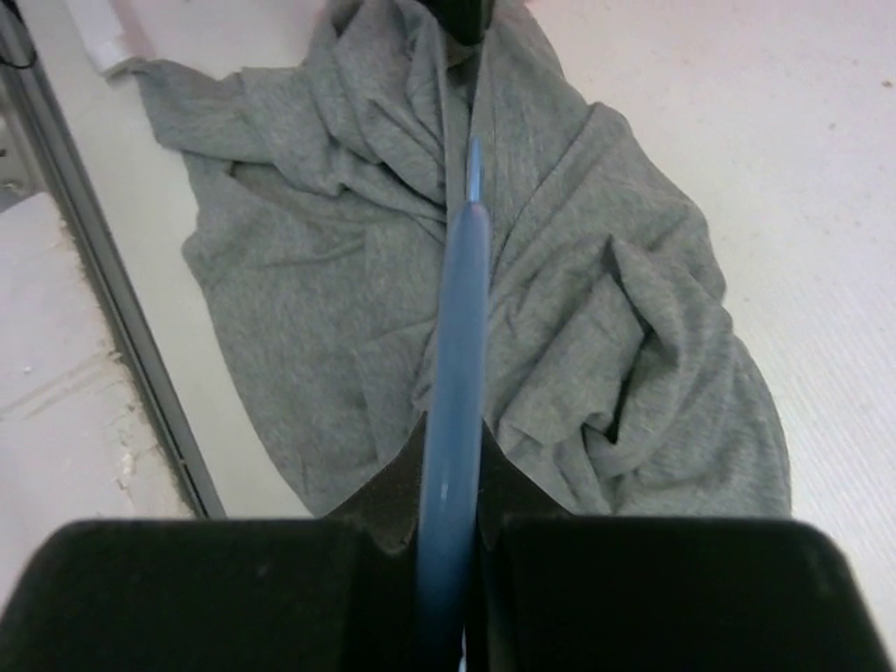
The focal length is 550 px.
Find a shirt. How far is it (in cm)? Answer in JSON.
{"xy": [601, 324], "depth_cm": 25.5}
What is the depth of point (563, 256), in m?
0.269
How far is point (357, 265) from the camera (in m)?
0.337
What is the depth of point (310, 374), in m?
0.327
